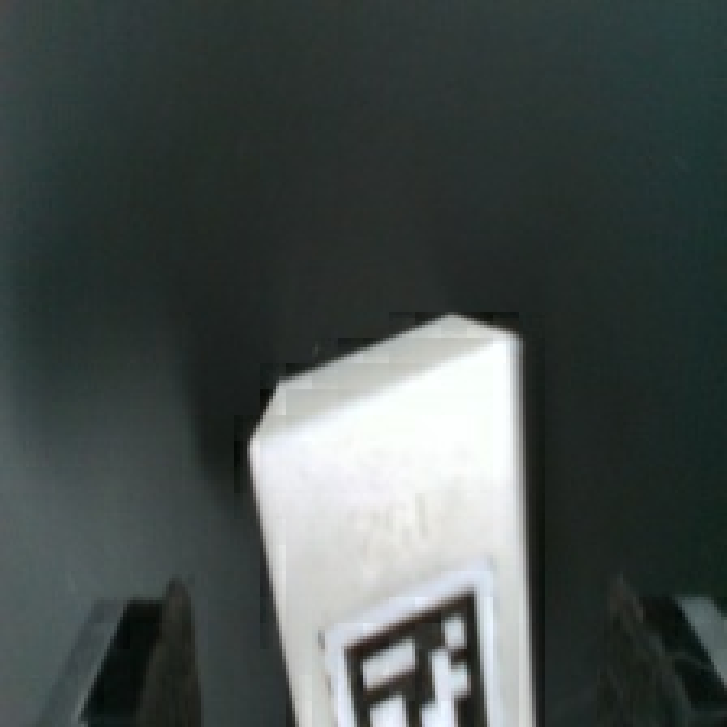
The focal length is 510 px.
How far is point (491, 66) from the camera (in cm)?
9.2
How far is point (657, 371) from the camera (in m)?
0.110
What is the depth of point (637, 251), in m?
0.104
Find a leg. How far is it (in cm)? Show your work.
Pixel: (397, 520)
Endpoints: (260, 531), (526, 519)
Size in pixels = √((526 − 260)² + (531 − 519)²) = 266 px
Real size ≈ 3.7 cm
Distance from the camera = focal length × real size / size in pixels = 510 × 3.7 / 266 = 7.1 cm
